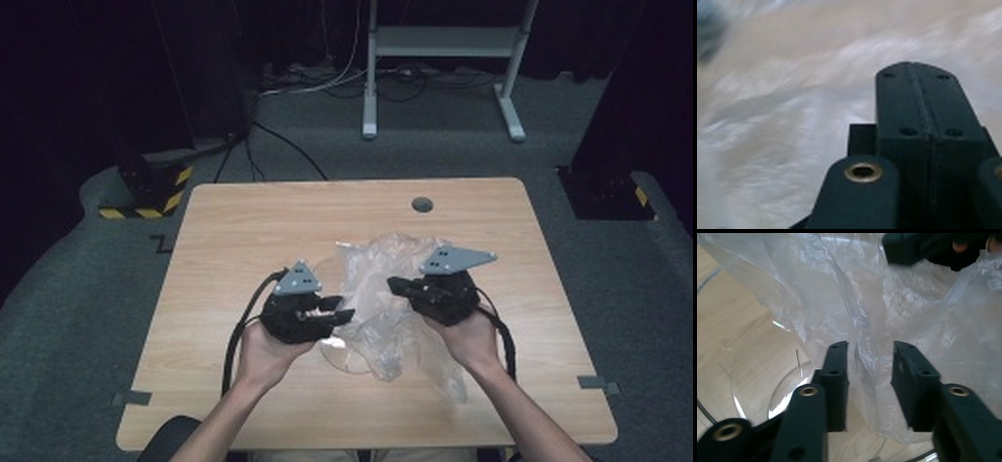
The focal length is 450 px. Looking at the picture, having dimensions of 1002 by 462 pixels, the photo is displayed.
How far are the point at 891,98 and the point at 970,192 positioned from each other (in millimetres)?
35

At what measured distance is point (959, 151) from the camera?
8.3 cm

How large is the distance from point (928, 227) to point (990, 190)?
0.84 inches

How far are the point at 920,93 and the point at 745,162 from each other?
20.4 centimetres

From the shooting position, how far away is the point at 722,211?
27.7 cm

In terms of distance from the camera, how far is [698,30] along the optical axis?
0.517 ft

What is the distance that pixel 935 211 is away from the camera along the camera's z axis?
86 mm

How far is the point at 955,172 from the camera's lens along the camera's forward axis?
8.4cm

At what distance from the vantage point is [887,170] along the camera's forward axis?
75 mm

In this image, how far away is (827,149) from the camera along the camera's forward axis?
29.7 centimetres

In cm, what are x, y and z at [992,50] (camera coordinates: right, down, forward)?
(11.4, -5.1, 34.9)

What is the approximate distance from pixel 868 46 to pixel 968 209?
278 millimetres

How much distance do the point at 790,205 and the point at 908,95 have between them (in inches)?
7.08

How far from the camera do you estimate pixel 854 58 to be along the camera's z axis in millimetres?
346

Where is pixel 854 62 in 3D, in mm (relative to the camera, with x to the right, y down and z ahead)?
(4, -40, 344)

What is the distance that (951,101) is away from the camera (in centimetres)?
10.4

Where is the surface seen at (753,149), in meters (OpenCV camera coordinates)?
(-0.062, 0.022, 0.301)
